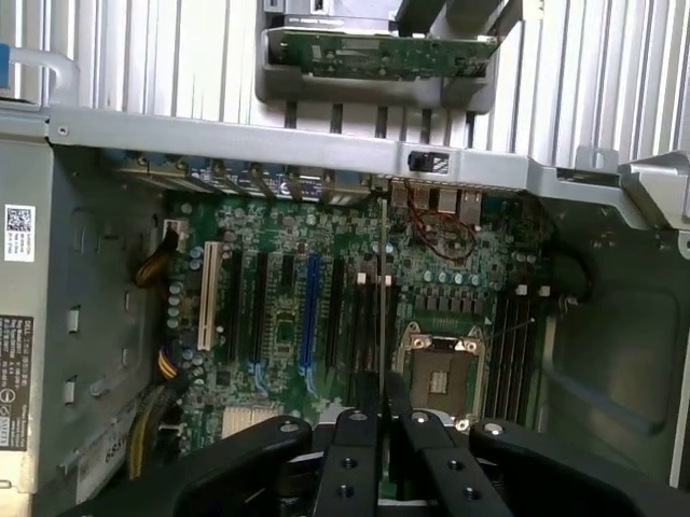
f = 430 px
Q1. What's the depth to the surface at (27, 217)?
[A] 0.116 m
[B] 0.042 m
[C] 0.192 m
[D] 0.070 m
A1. [C]

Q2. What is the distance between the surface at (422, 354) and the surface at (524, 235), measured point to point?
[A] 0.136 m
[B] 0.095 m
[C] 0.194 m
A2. [A]

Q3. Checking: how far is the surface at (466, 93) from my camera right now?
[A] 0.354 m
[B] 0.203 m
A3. [A]

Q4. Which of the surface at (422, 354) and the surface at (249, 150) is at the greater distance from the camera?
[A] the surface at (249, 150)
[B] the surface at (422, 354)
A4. [B]

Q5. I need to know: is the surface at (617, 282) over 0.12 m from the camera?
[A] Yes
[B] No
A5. [A]

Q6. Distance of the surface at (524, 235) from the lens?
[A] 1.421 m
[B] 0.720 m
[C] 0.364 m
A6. [C]

